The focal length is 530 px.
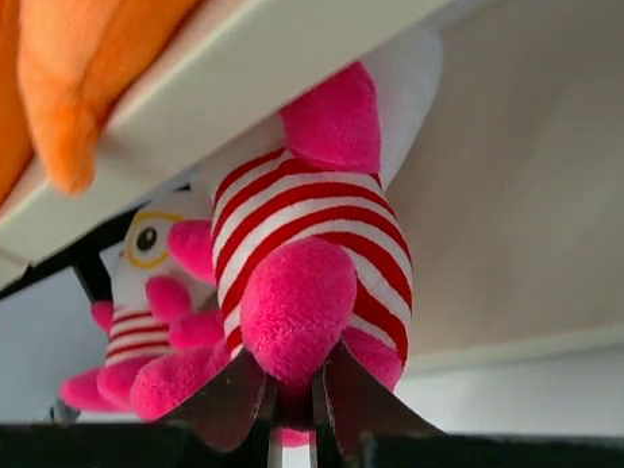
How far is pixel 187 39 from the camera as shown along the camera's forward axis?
0.103m

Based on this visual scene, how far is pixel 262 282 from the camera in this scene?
0.371 feet

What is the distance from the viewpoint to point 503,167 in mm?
299

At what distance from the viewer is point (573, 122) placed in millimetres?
279

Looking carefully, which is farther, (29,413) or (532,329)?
(29,413)

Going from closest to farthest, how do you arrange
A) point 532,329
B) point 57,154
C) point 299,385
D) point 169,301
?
point 299,385
point 57,154
point 532,329
point 169,301

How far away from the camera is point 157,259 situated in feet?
1.302

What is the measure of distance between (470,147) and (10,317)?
1.881ft

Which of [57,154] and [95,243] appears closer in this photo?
[57,154]

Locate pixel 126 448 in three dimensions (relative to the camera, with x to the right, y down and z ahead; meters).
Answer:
(-0.012, 0.014, 0.033)

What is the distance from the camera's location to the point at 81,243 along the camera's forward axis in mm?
478

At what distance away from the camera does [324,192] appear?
14.9cm

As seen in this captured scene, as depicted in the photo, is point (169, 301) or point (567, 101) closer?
point (567, 101)

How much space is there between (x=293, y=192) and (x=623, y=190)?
6.96 inches

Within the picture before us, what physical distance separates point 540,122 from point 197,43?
24.6 centimetres

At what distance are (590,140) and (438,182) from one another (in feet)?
0.297

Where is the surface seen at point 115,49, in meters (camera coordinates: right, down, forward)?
(-0.040, -0.037, 0.108)

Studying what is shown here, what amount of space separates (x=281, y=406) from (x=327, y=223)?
6.7 cm

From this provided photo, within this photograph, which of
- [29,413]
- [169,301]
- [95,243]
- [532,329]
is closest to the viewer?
[532,329]

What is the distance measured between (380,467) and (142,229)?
40.6cm

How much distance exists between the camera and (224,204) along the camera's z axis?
167mm

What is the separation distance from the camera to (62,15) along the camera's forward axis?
0.330 feet

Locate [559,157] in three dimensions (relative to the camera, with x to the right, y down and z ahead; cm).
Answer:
(12.9, -4.0, 27.6)
